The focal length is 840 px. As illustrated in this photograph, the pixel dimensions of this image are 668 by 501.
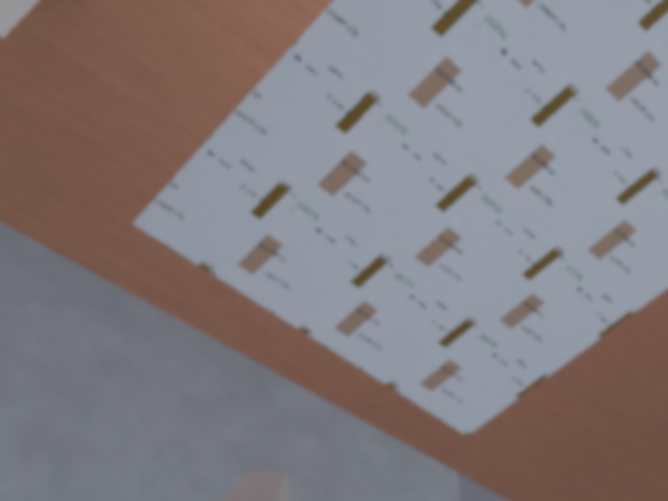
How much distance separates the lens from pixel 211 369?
91.8 centimetres

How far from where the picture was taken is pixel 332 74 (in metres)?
0.34

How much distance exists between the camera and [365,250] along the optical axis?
39.1 centimetres

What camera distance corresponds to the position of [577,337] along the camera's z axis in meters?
0.42

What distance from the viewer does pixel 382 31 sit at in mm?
331

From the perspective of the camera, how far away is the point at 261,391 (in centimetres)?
94.3

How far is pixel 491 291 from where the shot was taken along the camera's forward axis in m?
0.40

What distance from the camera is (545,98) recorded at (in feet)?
1.12
